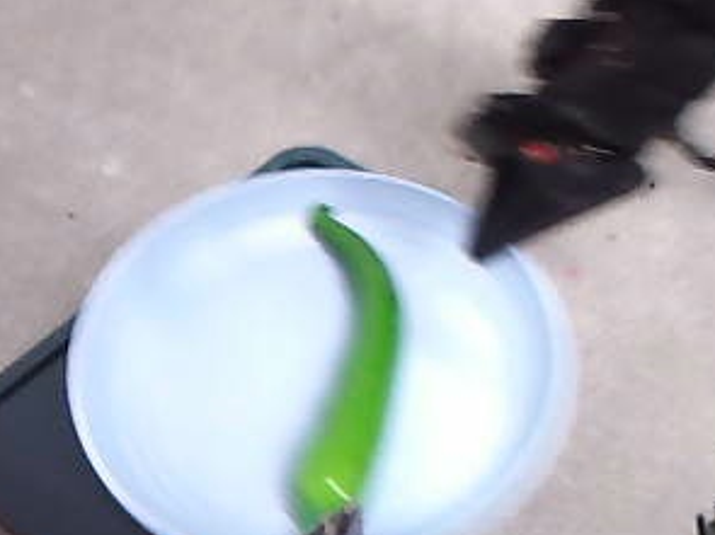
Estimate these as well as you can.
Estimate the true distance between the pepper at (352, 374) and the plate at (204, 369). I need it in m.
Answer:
Around 0.062 m, point to point.
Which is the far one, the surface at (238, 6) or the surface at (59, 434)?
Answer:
It would be the surface at (238, 6).
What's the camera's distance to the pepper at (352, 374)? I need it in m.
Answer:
Around 0.474 m.
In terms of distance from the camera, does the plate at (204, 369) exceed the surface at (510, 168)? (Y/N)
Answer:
Y
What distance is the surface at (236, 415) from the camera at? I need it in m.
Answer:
Its depth is about 0.470 m.
